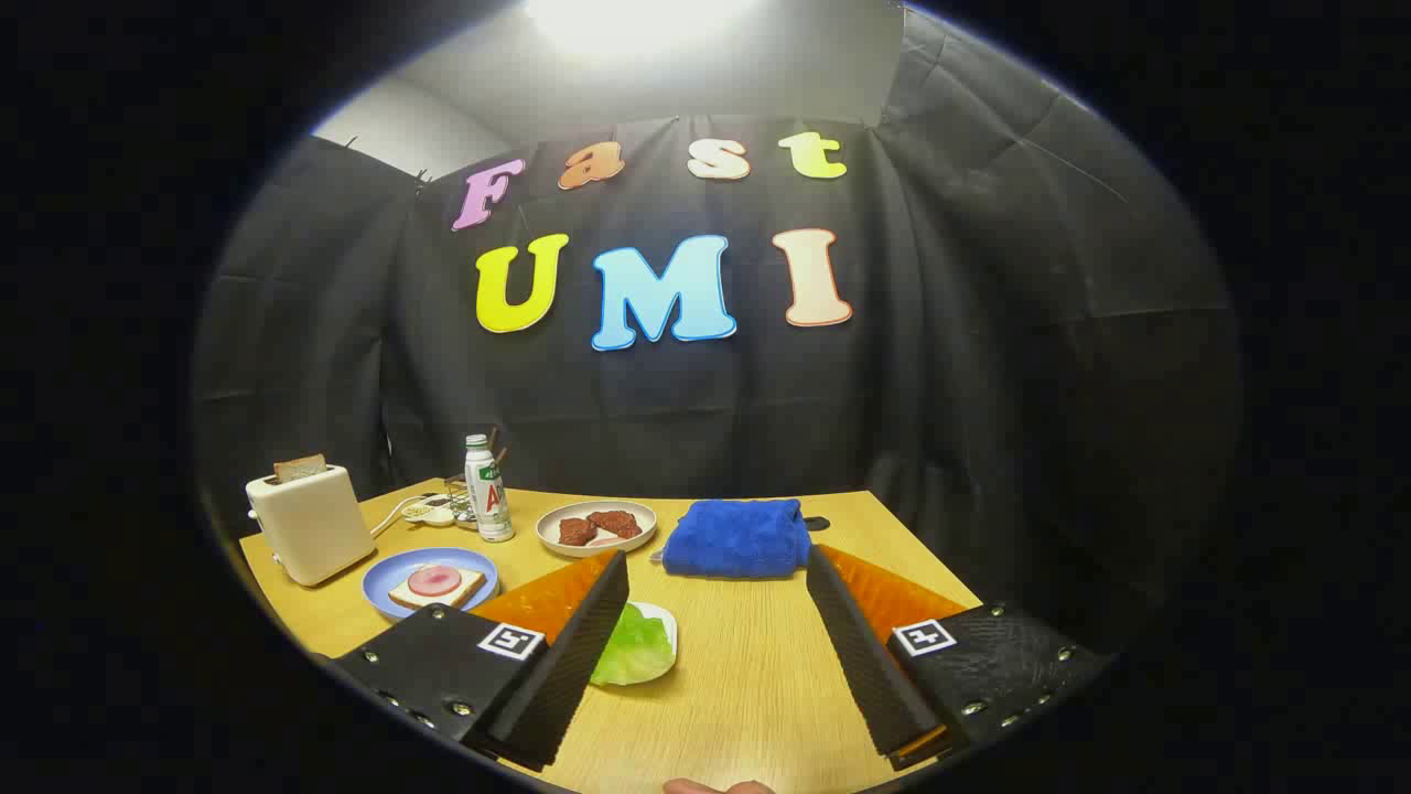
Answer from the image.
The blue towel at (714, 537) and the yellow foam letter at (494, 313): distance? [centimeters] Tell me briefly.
About 88.8 cm.
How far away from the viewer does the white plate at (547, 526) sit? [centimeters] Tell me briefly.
Maybe 52.7 cm.
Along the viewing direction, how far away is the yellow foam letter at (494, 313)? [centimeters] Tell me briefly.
Roughly 82.7 cm from the viewpoint.
